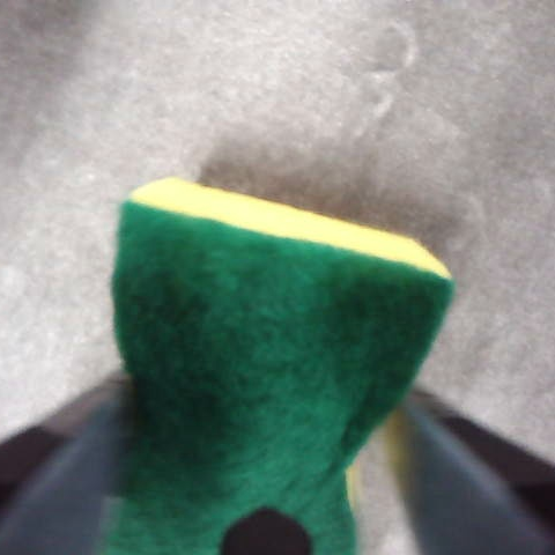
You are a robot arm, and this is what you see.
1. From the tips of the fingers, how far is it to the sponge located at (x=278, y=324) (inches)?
1.3 inches.
